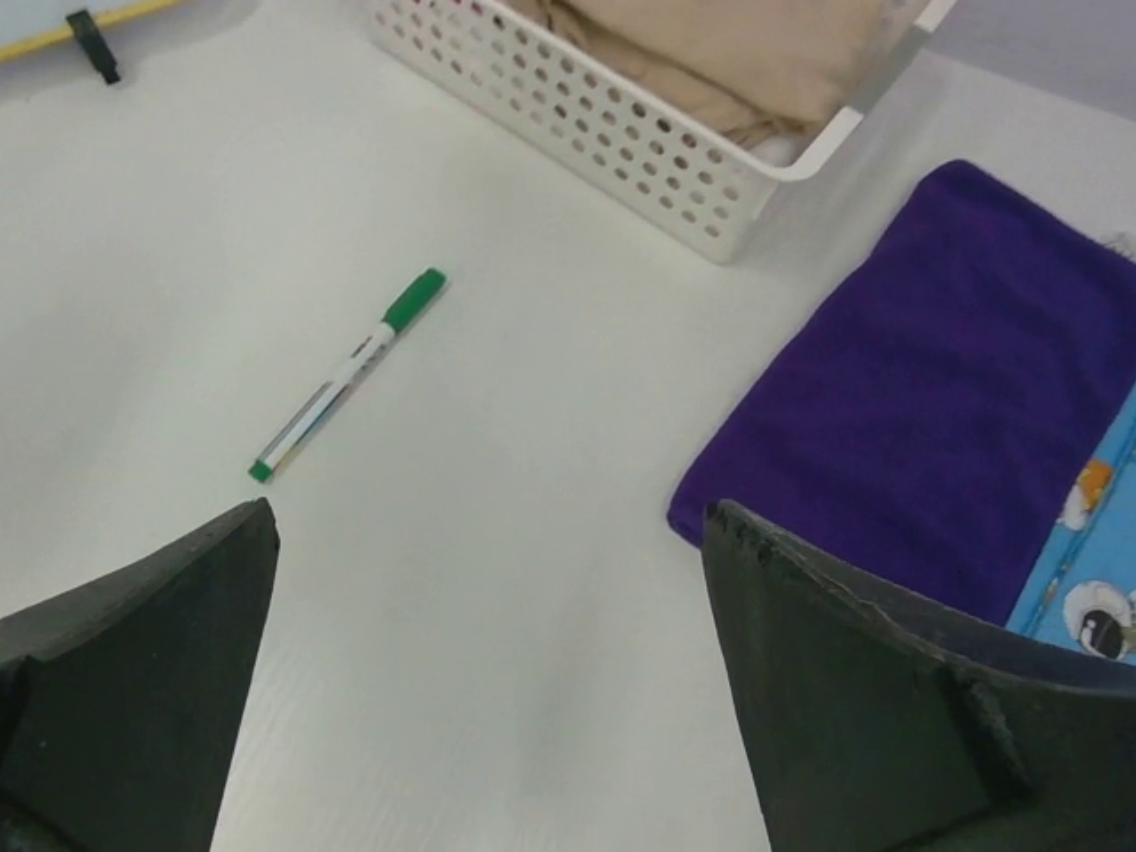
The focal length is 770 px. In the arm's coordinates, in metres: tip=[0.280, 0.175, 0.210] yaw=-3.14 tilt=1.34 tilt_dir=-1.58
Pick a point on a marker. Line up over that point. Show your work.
Marker: pixel (329, 398)
Spot straight below the gripper: (463, 671)
Offset right in the picture ≈ -0.067 m
Offset up in the picture ≈ 0.125 m
Picture right, in the arm's axes = (cos(yaw), sin(yaw)) = (cos(-3.14), sin(-3.14)) = (-1.000, -0.002)
Picture up, in the arm's axes = (-sin(yaw), cos(yaw)) = (0.002, -1.000)
Move = offset right × picture right + offset up × picture up = -0.067 × (-1.000, -0.002) + 0.125 × (0.002, -1.000) = (0.067, -0.125) m
New position = tip + move = (0.280, 0.175) + (0.067, -0.125) = (0.347, 0.050) m
Length of the move = √(0.067² + (-0.125)²) = 0.142 m
Lined up to begin with (within 0.02 m)? 0.142 ≥ 0.02, so no
